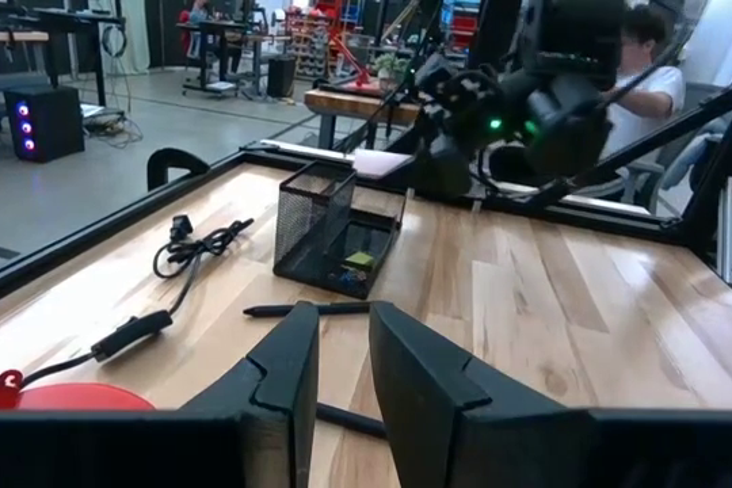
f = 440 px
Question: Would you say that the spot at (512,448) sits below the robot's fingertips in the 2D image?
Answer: Yes

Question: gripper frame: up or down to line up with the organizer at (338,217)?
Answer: Down

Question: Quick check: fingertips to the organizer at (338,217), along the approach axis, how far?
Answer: Approximately 370mm

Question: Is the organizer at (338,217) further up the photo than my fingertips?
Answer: Yes

